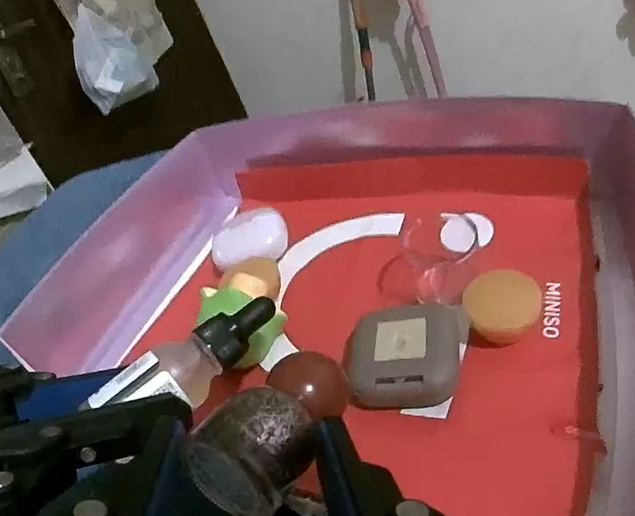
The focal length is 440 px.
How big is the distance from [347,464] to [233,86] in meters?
1.64

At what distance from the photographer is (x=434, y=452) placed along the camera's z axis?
15.9 cm

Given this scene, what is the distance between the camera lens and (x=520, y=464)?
0.14 metres

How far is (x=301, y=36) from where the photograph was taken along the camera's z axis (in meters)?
1.32

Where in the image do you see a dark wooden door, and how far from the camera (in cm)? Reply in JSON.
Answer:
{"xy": [9, 26], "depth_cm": 75.8}

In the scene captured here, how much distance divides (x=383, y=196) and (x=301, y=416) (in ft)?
0.71

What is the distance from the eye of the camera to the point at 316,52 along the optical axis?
1347mm

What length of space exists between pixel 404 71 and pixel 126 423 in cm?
135.1

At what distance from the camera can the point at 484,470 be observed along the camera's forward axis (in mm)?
145

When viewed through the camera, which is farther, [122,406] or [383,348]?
[383,348]

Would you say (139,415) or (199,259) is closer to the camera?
(139,415)

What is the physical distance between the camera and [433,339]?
0.18 m

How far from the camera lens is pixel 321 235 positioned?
0.959 ft

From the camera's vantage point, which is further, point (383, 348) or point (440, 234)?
point (440, 234)

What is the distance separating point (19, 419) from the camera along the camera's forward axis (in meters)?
0.14

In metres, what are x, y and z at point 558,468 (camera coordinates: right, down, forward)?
(0.094, 0.073, 0.134)

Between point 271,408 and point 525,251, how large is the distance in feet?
0.59

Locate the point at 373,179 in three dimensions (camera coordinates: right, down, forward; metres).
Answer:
(0.039, -0.053, 0.297)
